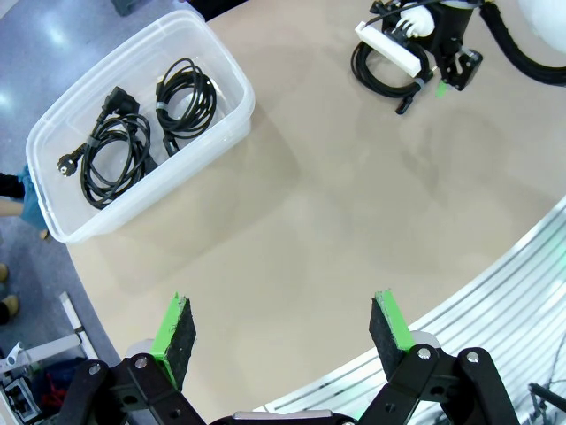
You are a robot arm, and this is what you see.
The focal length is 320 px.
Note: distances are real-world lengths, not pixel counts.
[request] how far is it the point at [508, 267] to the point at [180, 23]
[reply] 74.3 centimeters
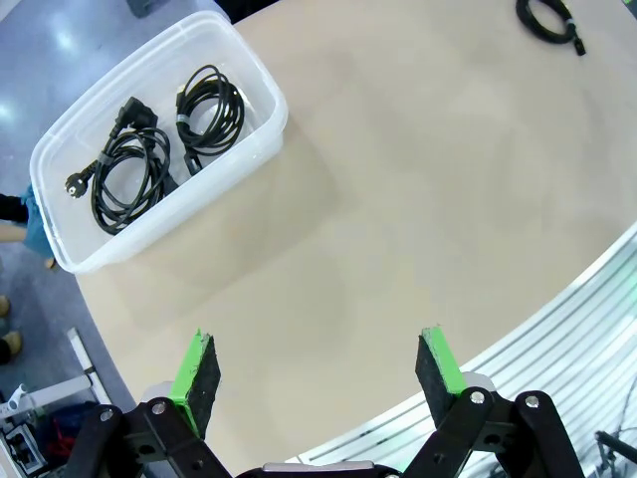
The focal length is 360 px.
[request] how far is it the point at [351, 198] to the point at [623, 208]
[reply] 43.4 centimeters
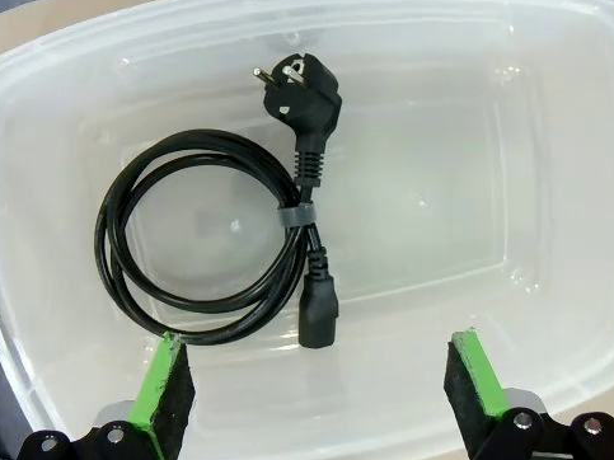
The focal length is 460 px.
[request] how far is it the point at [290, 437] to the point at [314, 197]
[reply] 13.9 centimeters
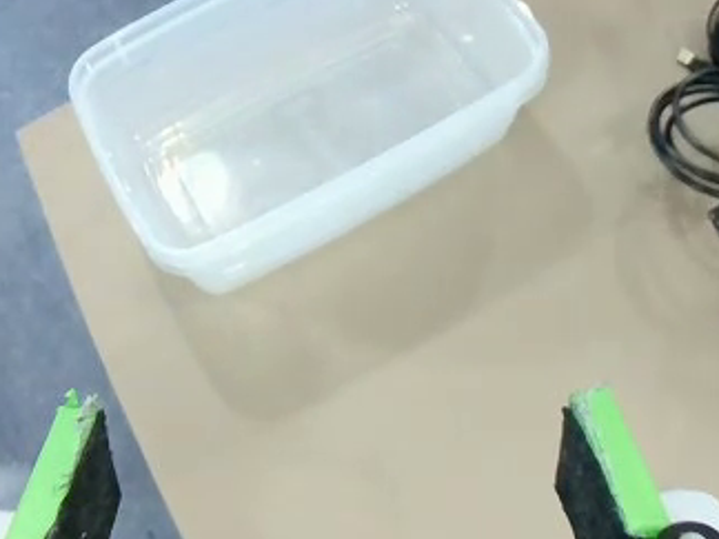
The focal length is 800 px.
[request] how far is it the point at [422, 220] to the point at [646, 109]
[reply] 23.2 centimeters
